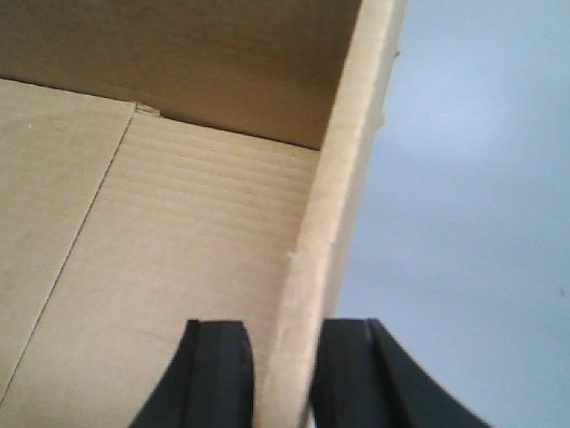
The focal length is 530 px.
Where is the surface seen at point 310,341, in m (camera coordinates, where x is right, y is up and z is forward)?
(0.005, -0.022, 0.094)

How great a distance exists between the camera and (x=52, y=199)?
0.331 m

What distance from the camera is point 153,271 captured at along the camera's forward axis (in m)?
0.307

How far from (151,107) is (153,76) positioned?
0.031 m

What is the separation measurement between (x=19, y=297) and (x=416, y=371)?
0.926ft

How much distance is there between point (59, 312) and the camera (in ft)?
0.992

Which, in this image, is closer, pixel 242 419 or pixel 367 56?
pixel 242 419

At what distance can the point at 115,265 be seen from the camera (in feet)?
1.010

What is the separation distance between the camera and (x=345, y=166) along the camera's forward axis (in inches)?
4.26

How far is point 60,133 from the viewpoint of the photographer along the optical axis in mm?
348

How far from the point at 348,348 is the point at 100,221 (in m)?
0.258

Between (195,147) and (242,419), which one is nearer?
(242,419)

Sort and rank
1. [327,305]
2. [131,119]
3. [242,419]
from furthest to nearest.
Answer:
1. [131,119]
2. [327,305]
3. [242,419]

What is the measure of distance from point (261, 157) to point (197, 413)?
0.859 ft

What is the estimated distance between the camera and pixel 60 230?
32.3 centimetres

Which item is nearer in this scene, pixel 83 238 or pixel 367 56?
pixel 367 56

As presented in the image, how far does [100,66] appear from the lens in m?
0.311

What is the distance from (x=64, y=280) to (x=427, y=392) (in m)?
0.273

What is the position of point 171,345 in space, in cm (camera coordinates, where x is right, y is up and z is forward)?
(-6.3, -7.3, 29.3)

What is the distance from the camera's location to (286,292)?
0.325ft

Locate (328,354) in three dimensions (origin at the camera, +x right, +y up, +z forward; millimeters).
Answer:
(8, -25, 95)

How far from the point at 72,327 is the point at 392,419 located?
256 millimetres

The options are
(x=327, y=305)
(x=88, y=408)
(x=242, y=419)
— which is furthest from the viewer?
(x=88, y=408)
